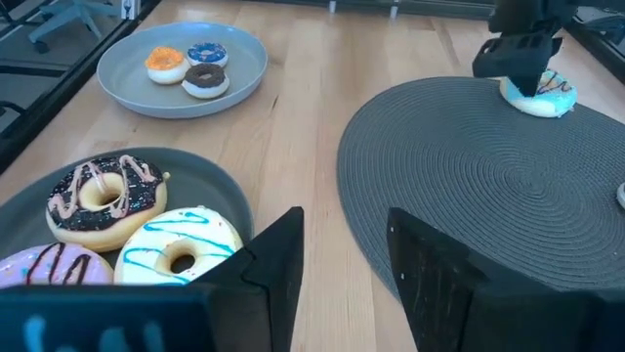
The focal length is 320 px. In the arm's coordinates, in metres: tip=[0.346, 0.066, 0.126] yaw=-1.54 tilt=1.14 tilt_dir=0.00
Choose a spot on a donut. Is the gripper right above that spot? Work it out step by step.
Donut: pixel (543, 95)
Going straight down, the gripper lands at: (316, 349)
Error right in the picture ≈ 0.261 m
Error up in the picture ≈ 0.256 m
Picture right, in the arm's axes = (cos(yaw), sin(yaw)) = (cos(-1.54), sin(-1.54)) = (0.031, -1.000)
Picture up, in the arm's axes = (-sin(yaw), cos(yaw)) = (1.000, 0.031)
Move = error right × picture right + error up × picture up = 0.261 × (0.031, -1.000) + 0.256 × (1.000, 0.031) = (0.264, -0.253) m
Target = tip + move = (0.346, 0.066) + (0.264, -0.253) = (0.610, -0.187) m
Distance to move = √(0.264² + (-0.253)²) = 0.366 m
Lined up (within 0.02 m)? 0.366 ≥ 0.02, so no
